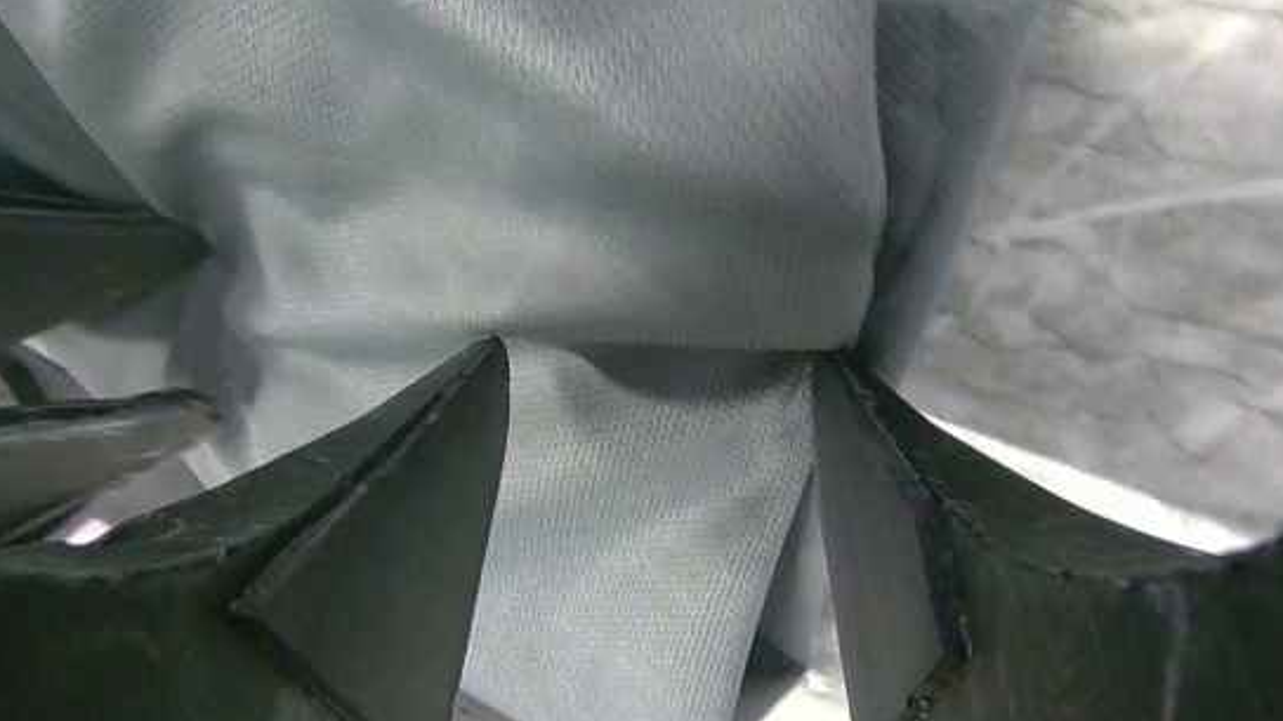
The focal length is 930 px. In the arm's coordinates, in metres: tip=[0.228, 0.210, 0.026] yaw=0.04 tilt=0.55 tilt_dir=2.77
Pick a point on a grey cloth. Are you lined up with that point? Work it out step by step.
Grey cloth: at (541, 64)
Spot straight below the gripper: (660, 358)
Offset right in the image ≈ -0.009 m
Offset up in the image ≈ 0.055 m
Image right, in the arm's axes = (cos(yaw), sin(yaw)) = (cos(0.04), sin(0.04)) = (0.999, 0.040)
Image up, in the arm's axes = (-sin(yaw), cos(yaw)) = (-0.040, 0.999)
Move = offset right × image right + offset up × image up = -0.009 × (0.999, 0.040) + 0.055 × (-0.040, 0.999) = (-0.011, 0.055) m
Goal = tip + move = (0.228, 0.210) + (-0.011, 0.055) = (0.217, 0.265) m
Length of the move = √((-0.011)² + 0.055²) = 0.056 m
Lined up (within 0.02 m)? 0.056 ≥ 0.02, so no
